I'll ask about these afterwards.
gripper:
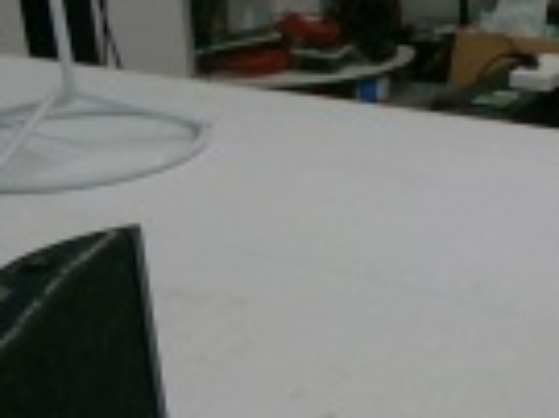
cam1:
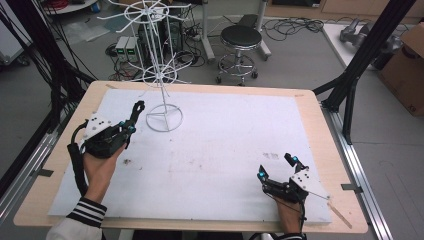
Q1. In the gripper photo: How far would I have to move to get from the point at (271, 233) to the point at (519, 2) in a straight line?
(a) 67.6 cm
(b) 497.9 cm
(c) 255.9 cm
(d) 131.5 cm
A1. c

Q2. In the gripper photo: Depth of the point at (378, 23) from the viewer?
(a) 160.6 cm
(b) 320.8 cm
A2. b

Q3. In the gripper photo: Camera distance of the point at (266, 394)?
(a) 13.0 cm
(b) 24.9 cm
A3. b

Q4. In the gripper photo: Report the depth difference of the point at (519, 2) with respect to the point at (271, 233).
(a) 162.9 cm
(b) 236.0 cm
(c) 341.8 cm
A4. b

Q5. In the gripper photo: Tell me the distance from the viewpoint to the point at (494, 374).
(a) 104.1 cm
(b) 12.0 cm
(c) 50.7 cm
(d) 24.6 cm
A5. d

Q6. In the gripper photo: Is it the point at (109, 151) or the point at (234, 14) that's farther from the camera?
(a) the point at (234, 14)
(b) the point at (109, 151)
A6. a

